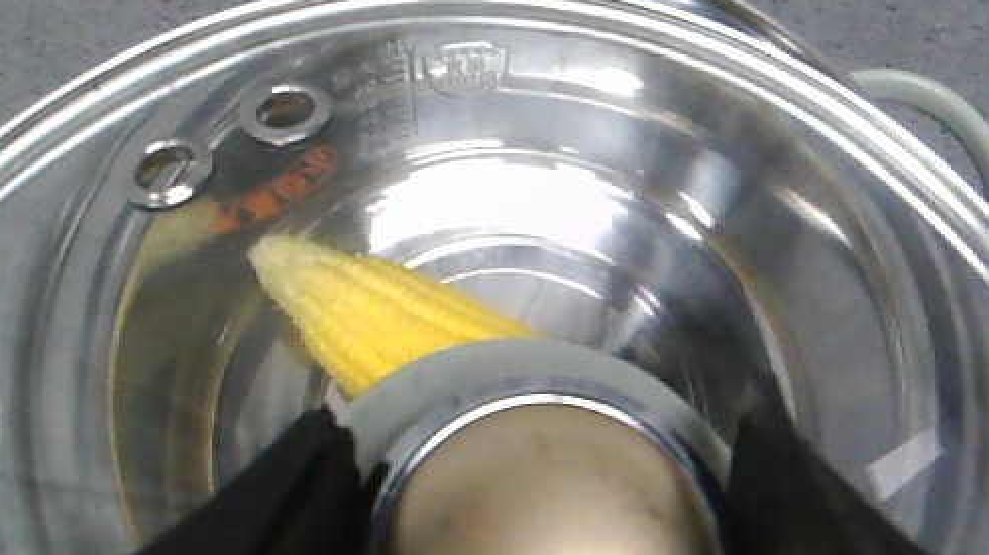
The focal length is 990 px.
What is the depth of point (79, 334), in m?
0.23
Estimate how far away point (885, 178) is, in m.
0.18
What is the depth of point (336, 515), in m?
0.11
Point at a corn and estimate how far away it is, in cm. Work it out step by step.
Position in the image: (368, 315)
Edges: (349, 394), (403, 268)
Size in the image = √((403 − 349)² + (394 − 268)²) = 137 px
Physical size ≈ 3.7 cm
Distance from the camera = focal length × physical size / size in the image = 990 × 3.7 / 137 = 26.7 cm
